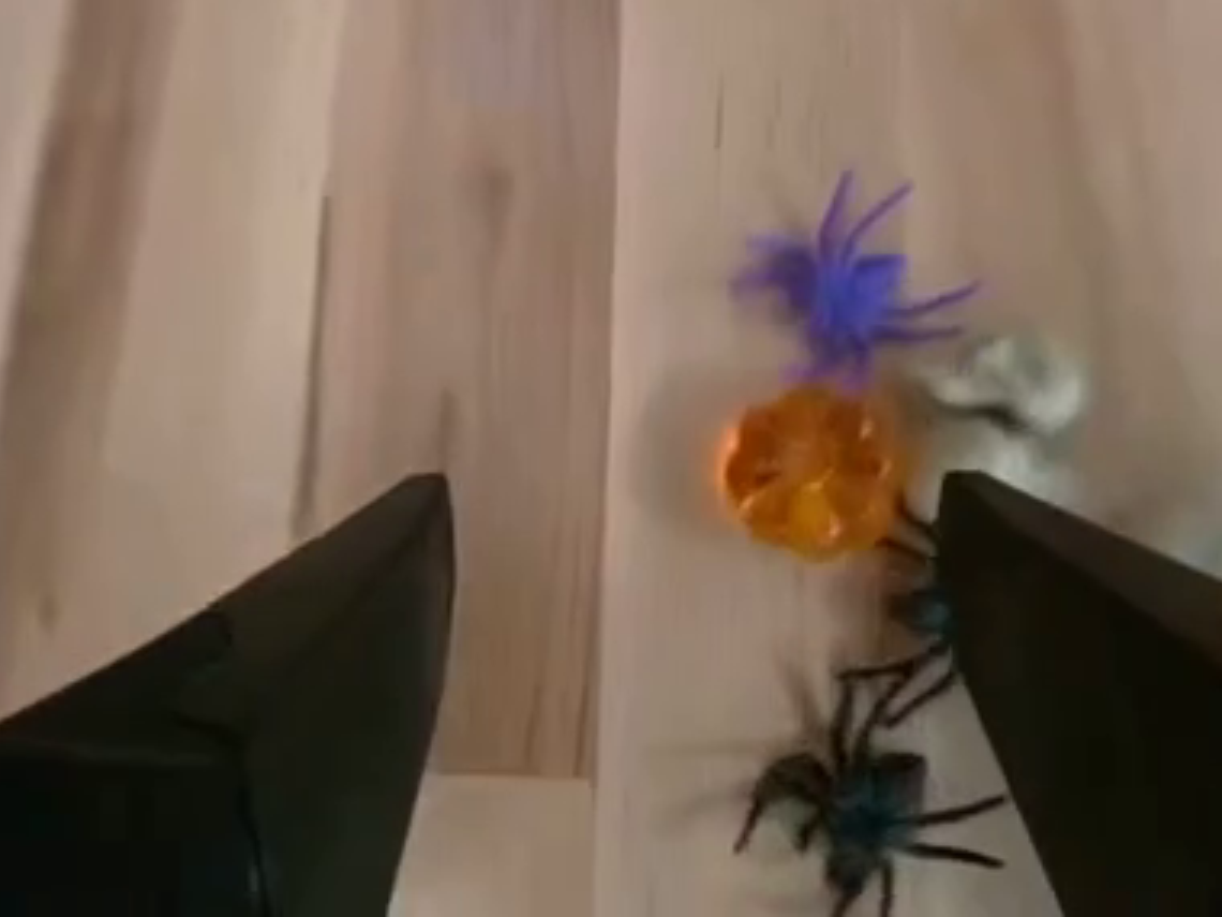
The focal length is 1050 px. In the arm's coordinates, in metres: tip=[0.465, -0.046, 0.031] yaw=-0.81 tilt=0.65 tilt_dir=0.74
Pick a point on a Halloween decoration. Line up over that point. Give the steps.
Halloween decoration: pixel (866, 468)
Spot straight below the gripper: (686, 548)
Error right in the picture: about 0.025 m
Error up in the picture: about 0.011 m
Picture right, in the arm's axes = (cos(yaw), sin(yaw)) = (cos(-0.81), sin(-0.81)) = (0.689, -0.724)
Picture up, in the arm's axes = (-sin(yaw), cos(yaw)) = (0.724, 0.689)
Move = error right * picture right + error up * picture up = 0.025 * (0.689, -0.724) + 0.011 * (0.724, 0.689) = (0.025, -0.011) m
Goal = tip + move = (0.465, -0.046) + (0.025, -0.011) = (0.490, -0.057) m
Length of the move = sqrt(0.025^2 + (-0.011)^2) = 0.027 m
Lined up to begin with (within 0.02 m)? 0.027 >= 0.02, so no
